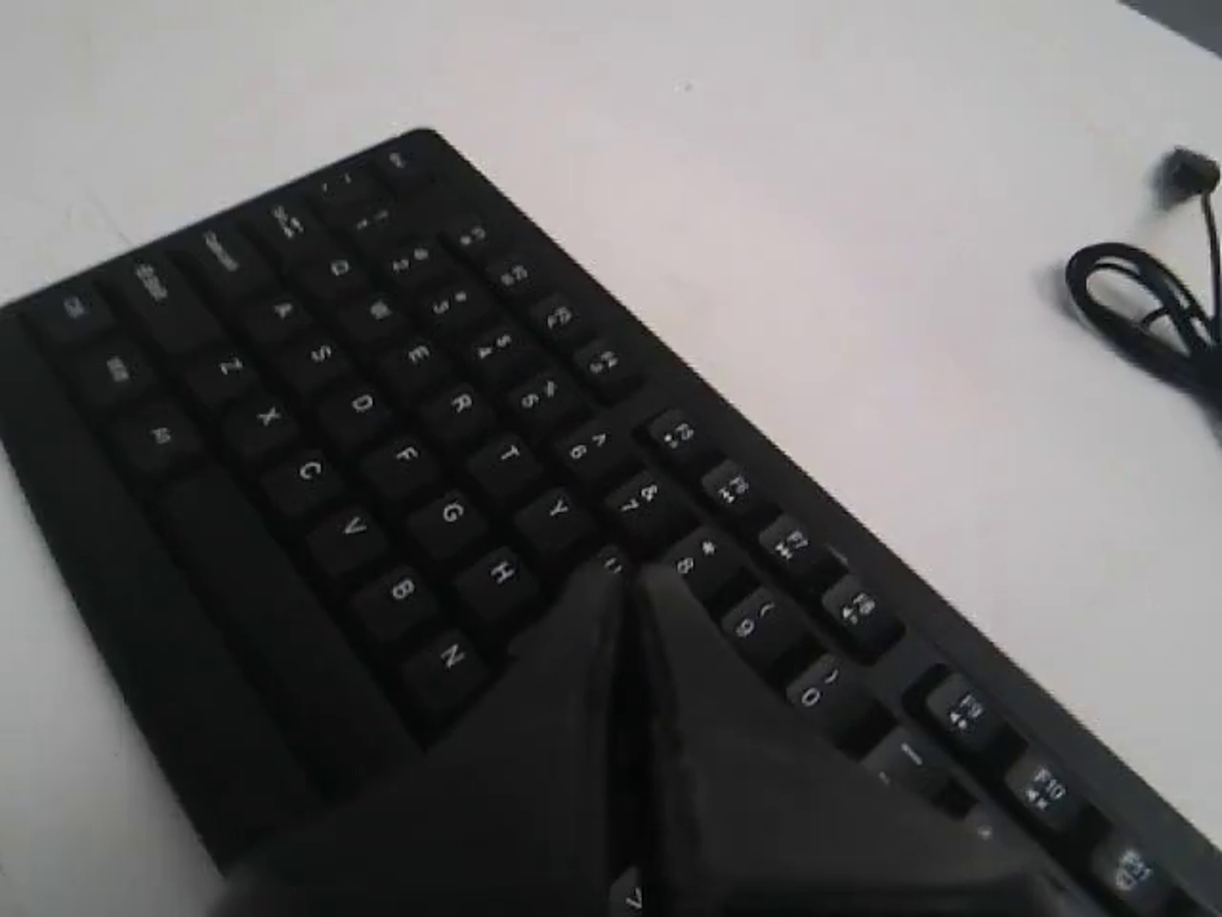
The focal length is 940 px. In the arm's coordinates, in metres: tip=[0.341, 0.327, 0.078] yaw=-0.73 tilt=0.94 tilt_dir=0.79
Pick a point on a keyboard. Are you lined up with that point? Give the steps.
Keyboard: pixel (325, 434)
Where the gripper would land, going straight down: (574, 824)
Error right in the picture ~ -0.062 m
Error up in the picture ~ 0.081 m
Picture right, in the arm's axes = (cos(yaw), sin(yaw)) = (cos(-0.73), sin(-0.73)) = (0.745, -0.667)
Picture up, in the arm's axes = (-sin(yaw), cos(yaw)) = (0.667, 0.745)
Move = error right * picture right + error up * picture up = -0.062 * (0.745, -0.667) + 0.081 * (0.667, 0.745) = (0.008, 0.102) m
Goal = tip + move = (0.341, 0.327) + (0.008, 0.102) = (0.349, 0.429) m
Distance to move = sqrt(0.008**2 + 0.102**2) = 0.102 m
Lined up (within 0.02 m)? 0.102 >= 0.02, so no
